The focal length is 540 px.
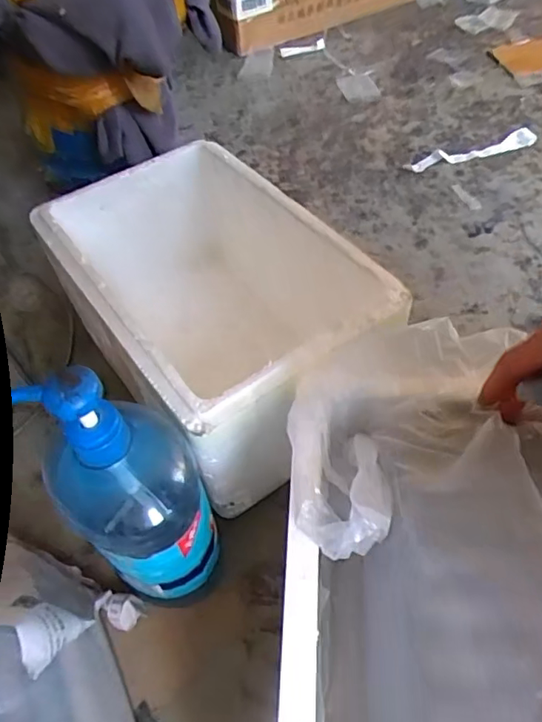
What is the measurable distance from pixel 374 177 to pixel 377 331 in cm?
48.6

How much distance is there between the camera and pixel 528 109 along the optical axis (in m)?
0.952

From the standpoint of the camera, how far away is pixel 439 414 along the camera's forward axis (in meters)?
0.367

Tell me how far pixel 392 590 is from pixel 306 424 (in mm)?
113

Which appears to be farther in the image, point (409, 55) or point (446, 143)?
point (409, 55)

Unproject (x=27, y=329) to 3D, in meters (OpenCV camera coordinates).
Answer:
(-0.300, -0.039, 0.668)

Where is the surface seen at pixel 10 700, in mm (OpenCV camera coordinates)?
(-170, 222, 355)

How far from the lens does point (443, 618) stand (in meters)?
0.290

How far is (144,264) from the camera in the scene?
63.3 cm

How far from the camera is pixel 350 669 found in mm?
326

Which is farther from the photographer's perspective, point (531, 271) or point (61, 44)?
point (531, 271)

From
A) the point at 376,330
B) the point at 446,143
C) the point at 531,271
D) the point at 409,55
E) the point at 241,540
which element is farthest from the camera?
the point at 409,55

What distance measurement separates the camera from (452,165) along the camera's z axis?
0.848 meters

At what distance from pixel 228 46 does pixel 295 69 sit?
0.433ft

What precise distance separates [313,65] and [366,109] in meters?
0.167

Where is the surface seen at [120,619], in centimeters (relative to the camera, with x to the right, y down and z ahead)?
(-12.3, 21.2, 44.5)

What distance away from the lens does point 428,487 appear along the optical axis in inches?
12.78

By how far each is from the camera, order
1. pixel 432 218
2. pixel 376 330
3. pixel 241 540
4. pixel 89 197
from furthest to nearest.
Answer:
pixel 432 218 → pixel 89 197 → pixel 241 540 → pixel 376 330

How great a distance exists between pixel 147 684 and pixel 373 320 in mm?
345

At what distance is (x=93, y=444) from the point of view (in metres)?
0.321

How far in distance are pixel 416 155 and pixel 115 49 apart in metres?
0.491

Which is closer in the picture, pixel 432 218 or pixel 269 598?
pixel 269 598

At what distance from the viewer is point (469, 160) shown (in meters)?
0.856
